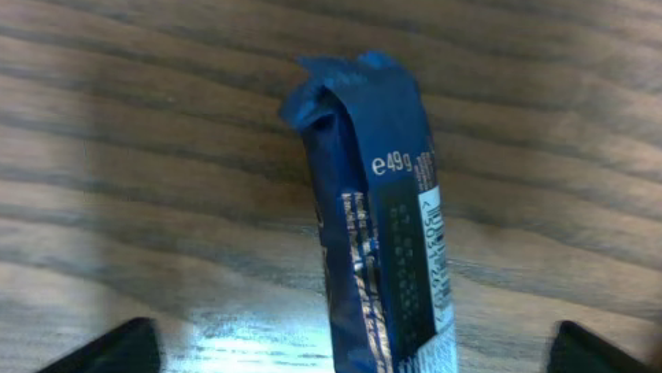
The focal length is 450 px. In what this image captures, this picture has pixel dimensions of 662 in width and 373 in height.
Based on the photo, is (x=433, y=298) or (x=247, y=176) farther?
(x=247, y=176)

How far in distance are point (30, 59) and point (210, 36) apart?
0.040 m

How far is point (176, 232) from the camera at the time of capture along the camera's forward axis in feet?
0.366

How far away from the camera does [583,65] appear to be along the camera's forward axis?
4.36 inches

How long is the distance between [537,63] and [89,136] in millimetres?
111

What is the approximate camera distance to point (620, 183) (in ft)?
0.383

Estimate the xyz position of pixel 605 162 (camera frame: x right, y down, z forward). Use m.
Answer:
(0.074, -0.006, 0.116)

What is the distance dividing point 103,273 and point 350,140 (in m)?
0.073

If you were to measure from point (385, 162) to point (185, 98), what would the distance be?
2.06 inches

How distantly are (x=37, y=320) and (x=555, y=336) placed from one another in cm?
12.2

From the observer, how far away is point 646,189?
0.118 metres

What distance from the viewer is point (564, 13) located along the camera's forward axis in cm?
10.8

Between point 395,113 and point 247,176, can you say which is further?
point 247,176

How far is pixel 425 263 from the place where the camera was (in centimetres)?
8.8

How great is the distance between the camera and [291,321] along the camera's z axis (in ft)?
0.385

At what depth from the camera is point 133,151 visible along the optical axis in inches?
4.23

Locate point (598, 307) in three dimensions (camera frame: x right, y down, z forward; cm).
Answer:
(7.6, 3.5, 12.3)

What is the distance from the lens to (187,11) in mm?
103

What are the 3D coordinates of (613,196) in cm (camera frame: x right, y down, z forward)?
(7.7, 0.3, 11.7)

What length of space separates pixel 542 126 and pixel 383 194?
0.056 metres
